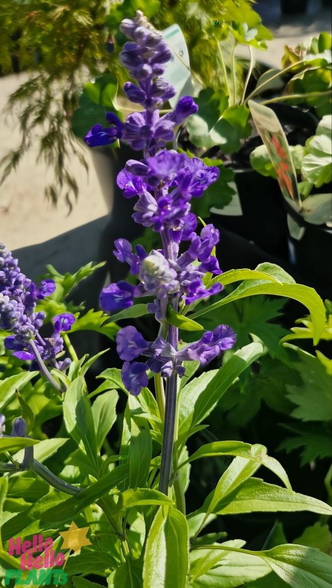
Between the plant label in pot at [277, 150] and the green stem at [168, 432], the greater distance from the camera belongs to the plant label in pot.
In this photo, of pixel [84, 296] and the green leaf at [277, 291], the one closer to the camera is the green leaf at [277, 291].
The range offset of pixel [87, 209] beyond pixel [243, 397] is 6 inches.
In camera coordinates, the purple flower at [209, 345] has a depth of 14 inches.
